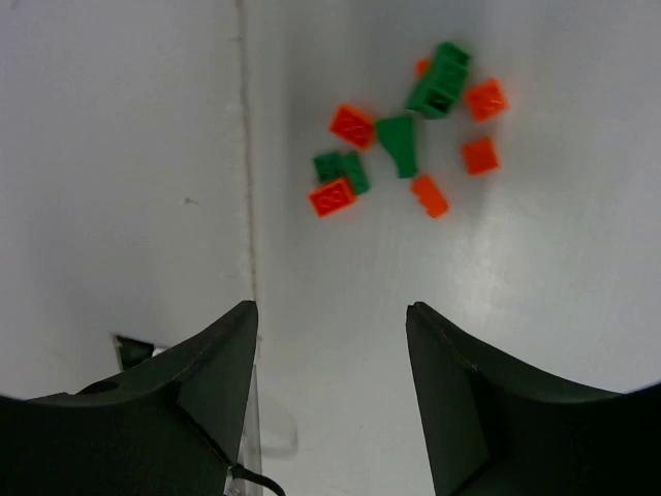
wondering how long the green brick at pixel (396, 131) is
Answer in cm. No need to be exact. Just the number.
3

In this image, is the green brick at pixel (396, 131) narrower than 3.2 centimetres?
yep

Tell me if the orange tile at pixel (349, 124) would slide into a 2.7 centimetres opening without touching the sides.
yep

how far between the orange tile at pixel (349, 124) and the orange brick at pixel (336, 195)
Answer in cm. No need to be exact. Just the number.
4

